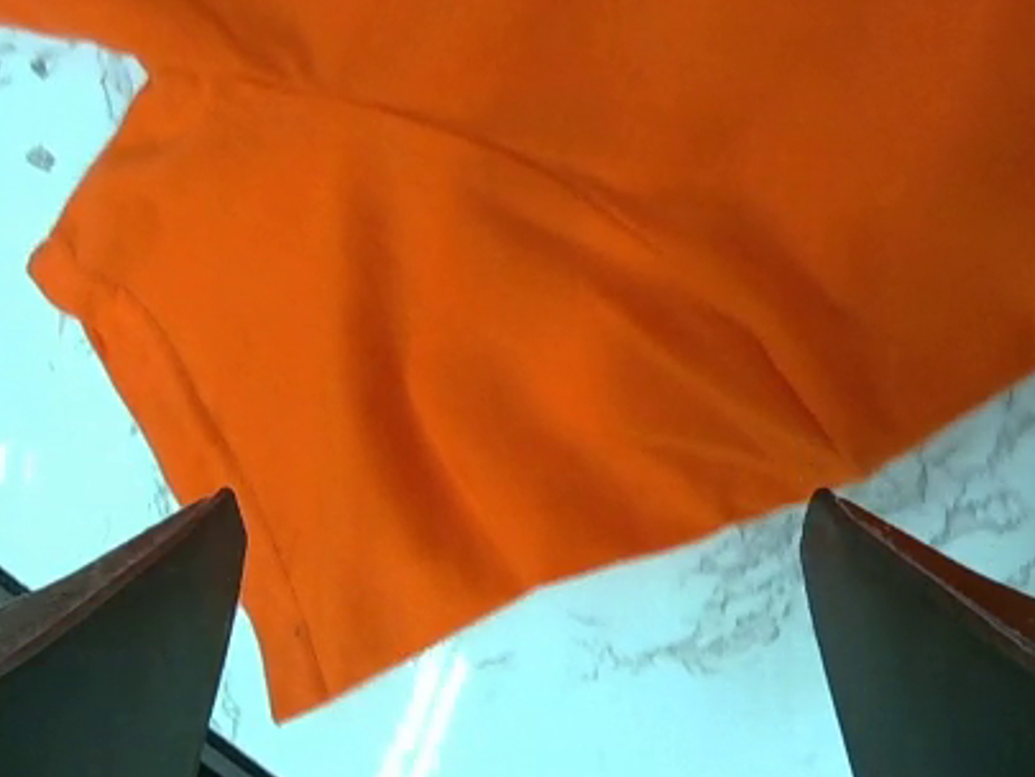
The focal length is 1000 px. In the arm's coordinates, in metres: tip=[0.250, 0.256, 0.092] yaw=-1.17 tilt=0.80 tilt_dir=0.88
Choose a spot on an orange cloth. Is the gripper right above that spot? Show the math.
Orange cloth: pixel (619, 144)
Where the gripper would land: (669, 422)
Offset right in the picture ~ -0.011 m
Offset up in the picture ~ 0.058 m
Picture right, in the arm's axes = (cos(yaw), sin(yaw)) = (cos(-1.17), sin(-1.17)) = (0.390, -0.921)
Picture up, in the arm's axes = (-sin(yaw), cos(yaw)) = (0.921, 0.390)
Move = offset right * picture right + offset up * picture up = -0.011 * (0.390, -0.921) + 0.058 * (0.921, 0.390) = (0.049, 0.033) m
Target = tip + move = (0.250, 0.256) + (0.049, 0.033) = (0.299, 0.289) m
Length of the move = sqrt(0.049**2 + 0.033**2) = 0.059 m
Lined up (within 0.02 m)? 0.059 >= 0.02, so no
